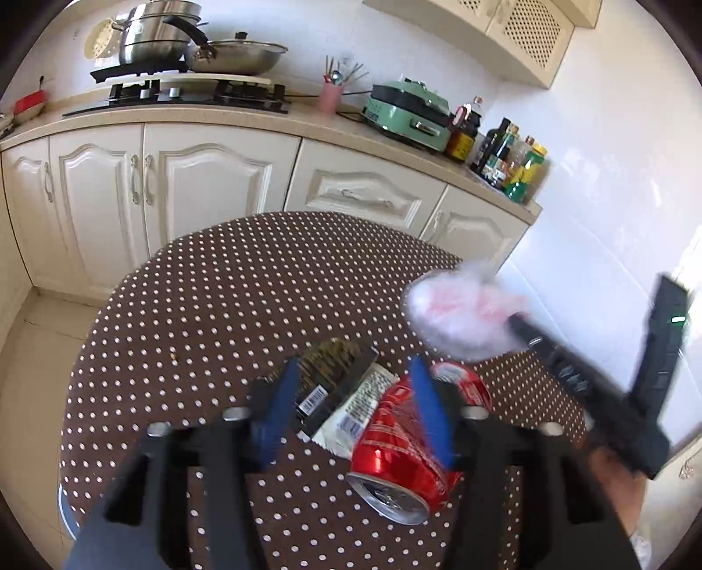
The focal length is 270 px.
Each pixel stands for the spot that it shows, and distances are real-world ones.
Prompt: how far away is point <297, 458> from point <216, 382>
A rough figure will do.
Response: The real-world distance between point <216, 382> and point <297, 458> is approximately 0.07 m.

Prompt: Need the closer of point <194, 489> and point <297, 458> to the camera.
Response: Of the two, point <194, 489> and point <297, 458>, the one nearest the camera is point <194, 489>.

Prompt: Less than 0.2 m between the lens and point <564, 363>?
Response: Yes.

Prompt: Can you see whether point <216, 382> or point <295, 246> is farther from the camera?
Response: In terms of distance to the camera, between point <216, 382> and point <295, 246> the larger belongs to point <295, 246>.

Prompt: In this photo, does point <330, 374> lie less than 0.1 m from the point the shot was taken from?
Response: No.

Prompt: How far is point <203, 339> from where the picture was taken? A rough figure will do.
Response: Along the camera's viewing axis, point <203, 339> is 0.18 m out.

